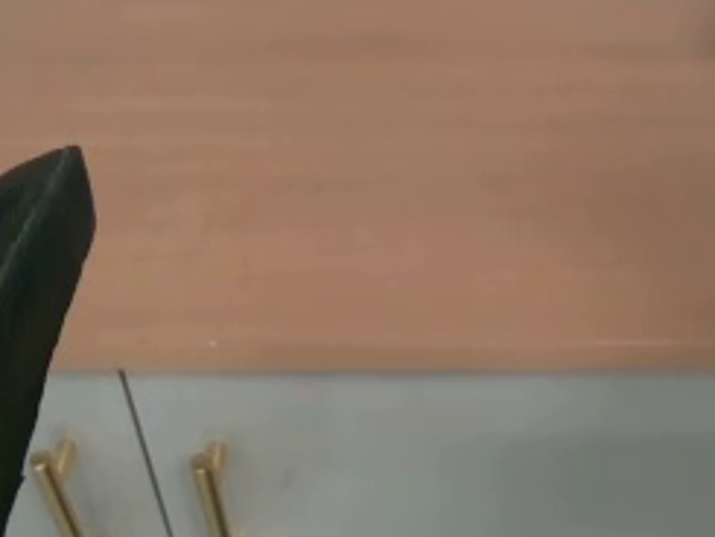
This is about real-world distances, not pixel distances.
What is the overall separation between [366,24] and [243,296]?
0.874 feet

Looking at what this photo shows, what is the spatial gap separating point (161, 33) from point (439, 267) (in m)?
0.293

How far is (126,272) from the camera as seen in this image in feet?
1.545

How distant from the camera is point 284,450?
484 mm

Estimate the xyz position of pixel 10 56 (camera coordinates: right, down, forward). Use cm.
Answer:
(-22.9, -14.0, 62.5)

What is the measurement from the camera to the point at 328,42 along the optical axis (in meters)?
0.629

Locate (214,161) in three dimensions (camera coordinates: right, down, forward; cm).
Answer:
(-8.0, -6.1, 53.7)

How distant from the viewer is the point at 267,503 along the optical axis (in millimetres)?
525

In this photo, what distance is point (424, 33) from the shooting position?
63.7cm

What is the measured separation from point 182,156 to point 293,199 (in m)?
0.077

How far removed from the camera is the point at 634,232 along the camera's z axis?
0.485 m

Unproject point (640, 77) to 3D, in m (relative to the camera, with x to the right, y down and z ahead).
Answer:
(0.181, -0.122, 0.592)

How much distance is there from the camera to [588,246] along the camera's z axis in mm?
477

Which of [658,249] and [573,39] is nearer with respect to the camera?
[658,249]

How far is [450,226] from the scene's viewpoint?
0.490 metres

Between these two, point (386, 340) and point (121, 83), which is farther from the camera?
point (121, 83)

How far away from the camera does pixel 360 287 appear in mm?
460

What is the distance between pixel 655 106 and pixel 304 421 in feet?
0.946

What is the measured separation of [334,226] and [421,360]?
9.8cm

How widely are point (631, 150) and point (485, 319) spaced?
16.1 centimetres

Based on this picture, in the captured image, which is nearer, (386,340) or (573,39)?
(386,340)
